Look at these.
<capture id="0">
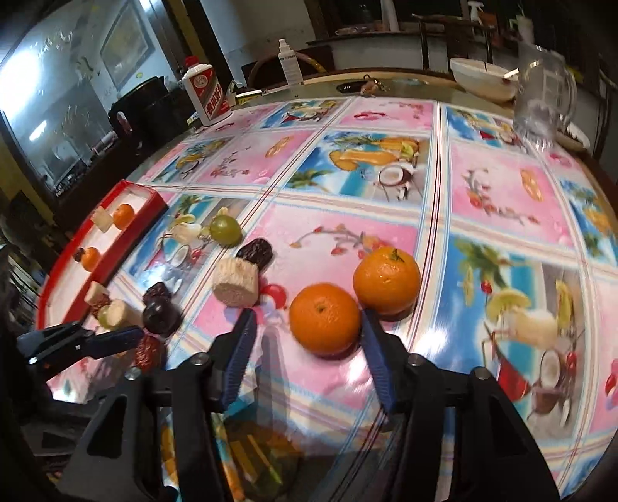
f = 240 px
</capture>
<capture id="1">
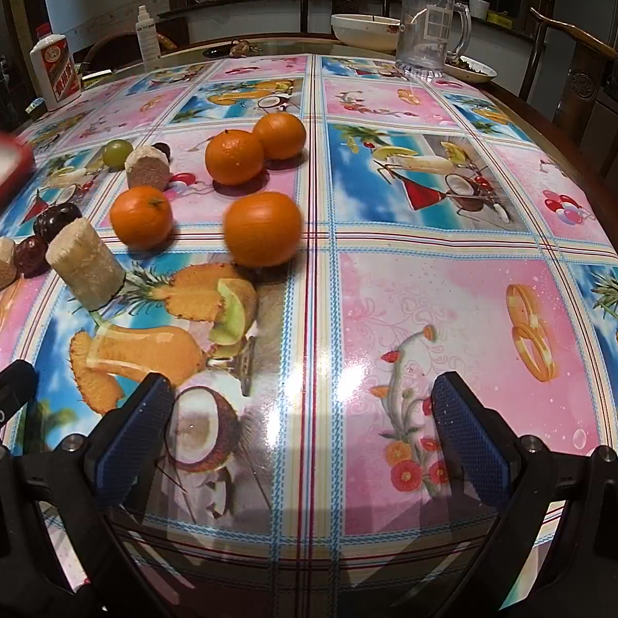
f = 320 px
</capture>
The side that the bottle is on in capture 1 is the left.
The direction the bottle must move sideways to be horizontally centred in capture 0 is right.
